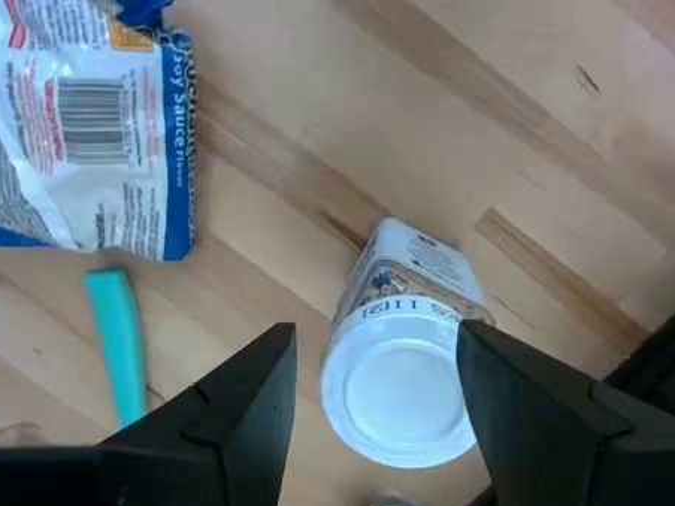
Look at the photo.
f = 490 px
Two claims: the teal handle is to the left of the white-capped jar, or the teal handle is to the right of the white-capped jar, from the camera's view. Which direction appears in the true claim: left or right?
left
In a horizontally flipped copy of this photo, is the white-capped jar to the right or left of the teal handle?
left
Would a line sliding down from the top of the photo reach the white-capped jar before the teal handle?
no
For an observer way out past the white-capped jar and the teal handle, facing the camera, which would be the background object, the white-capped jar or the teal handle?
the white-capped jar
